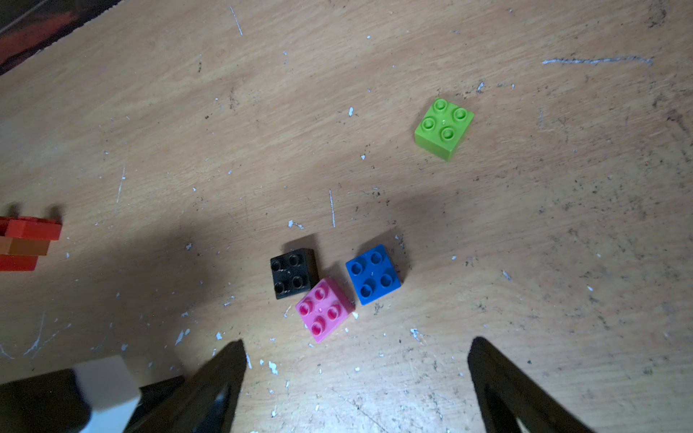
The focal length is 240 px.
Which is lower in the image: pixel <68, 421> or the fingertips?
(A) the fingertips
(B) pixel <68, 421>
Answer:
B
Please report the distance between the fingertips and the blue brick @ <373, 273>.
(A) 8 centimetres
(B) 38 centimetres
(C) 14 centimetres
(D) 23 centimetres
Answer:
A
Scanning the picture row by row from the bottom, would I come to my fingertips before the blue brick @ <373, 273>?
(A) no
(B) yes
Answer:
B
